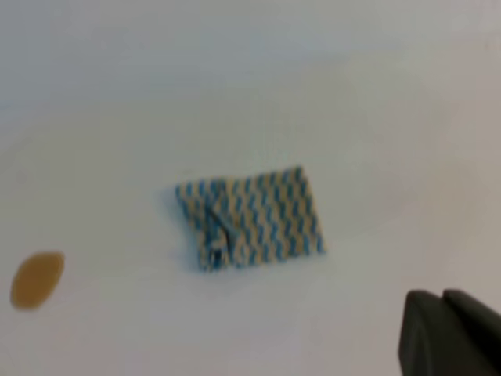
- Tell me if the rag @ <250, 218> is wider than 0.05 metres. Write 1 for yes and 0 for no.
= 1
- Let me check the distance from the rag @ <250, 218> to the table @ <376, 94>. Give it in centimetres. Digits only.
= 21
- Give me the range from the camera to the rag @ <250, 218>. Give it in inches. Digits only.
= 18
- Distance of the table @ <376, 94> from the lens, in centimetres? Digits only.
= 54
